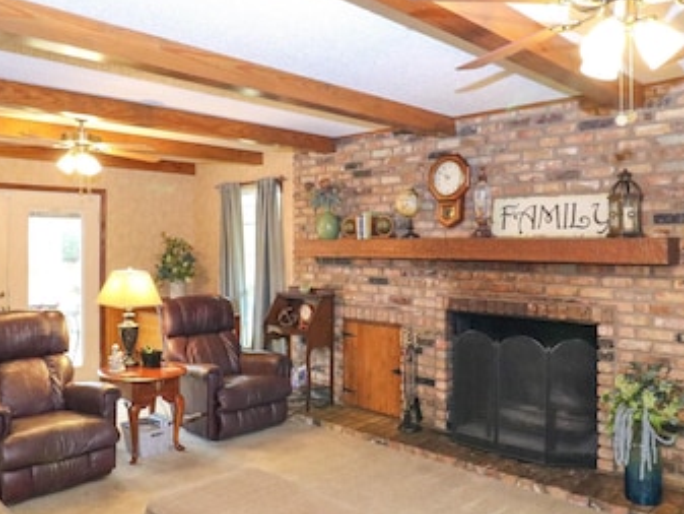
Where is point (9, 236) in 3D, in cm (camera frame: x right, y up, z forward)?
(-327, 20, 593)

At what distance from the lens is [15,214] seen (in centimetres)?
597

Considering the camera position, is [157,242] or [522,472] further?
[157,242]

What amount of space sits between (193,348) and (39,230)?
2.39 m

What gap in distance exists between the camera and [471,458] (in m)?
4.23

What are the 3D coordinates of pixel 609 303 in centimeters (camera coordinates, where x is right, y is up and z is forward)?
(169, -29, 396)

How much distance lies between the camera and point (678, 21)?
275 centimetres

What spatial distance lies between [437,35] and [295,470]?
2.91 m

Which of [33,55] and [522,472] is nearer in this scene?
[33,55]

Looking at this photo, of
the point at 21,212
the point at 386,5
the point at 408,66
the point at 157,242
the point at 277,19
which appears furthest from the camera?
the point at 157,242

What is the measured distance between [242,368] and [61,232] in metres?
2.65

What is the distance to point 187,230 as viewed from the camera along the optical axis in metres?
7.43

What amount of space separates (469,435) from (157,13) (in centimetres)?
349

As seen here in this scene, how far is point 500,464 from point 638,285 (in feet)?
4.74

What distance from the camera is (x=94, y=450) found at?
12.6ft

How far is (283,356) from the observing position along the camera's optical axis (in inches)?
207

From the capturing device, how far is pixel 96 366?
6.65m

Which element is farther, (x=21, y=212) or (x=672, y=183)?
(x=21, y=212)

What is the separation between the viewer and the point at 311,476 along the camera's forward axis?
4.06 m

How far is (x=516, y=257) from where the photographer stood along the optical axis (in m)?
4.14

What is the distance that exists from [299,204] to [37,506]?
3460mm

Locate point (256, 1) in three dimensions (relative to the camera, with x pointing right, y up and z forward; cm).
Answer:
(-34, 102, 243)

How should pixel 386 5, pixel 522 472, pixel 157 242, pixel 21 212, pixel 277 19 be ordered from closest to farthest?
pixel 386 5, pixel 277 19, pixel 522 472, pixel 21 212, pixel 157 242
